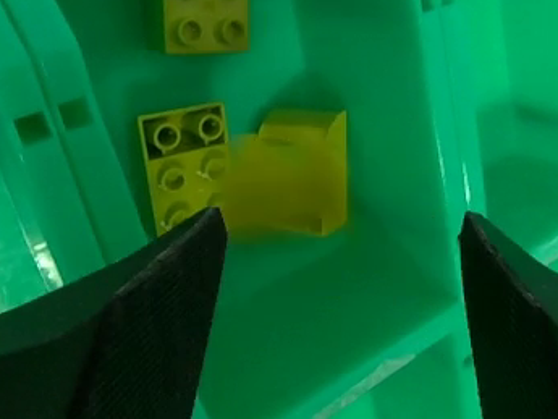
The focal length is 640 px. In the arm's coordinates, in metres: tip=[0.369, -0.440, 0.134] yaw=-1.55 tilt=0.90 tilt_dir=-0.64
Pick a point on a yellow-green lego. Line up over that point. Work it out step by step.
Yellow-green lego: at (199, 18)
Where the gripper would land: (185, 147)
Gap right in the picture ≈ 0.007 m
Gap up in the picture ≈ 0.044 m
Picture right, in the arm's axes = (cos(yaw), sin(yaw)) = (cos(-1.55), sin(-1.55)) = (0.021, -1.000)
Picture up, in the arm's axes = (-sin(yaw), cos(yaw)) = (1.000, 0.021)
Move = gap right × picture right + gap up × picture up = 0.007 × (0.021, -1.000) + 0.044 × (1.000, 0.021) = (0.044, -0.006) m
Goal = tip + move = (0.369, -0.440) + (0.044, -0.006) = (0.413, -0.446) m
Length of the move = √(0.044² + (-0.006)²) = 0.044 m
Lined up before the move (within 0.02 m)? 0.044 ≥ 0.02, so no
